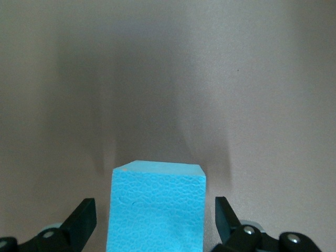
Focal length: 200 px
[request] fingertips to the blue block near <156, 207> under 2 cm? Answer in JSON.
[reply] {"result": false}
